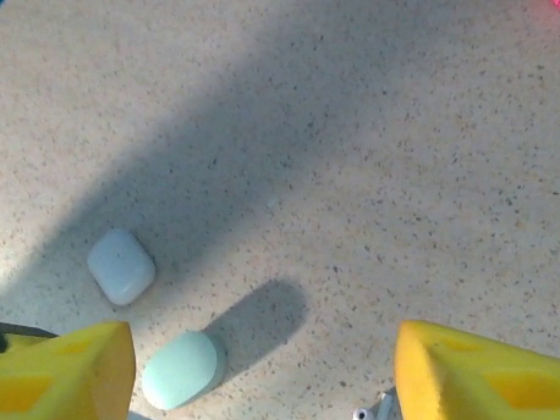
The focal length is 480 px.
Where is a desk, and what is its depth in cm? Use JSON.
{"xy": [377, 115], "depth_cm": 37.2}
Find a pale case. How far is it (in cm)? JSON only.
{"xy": [121, 264], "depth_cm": 37.4}
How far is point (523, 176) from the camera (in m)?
0.32
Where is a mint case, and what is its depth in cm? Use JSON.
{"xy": [179, 369], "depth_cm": 32.1}
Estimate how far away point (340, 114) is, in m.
0.38
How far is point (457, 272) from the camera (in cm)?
31.0
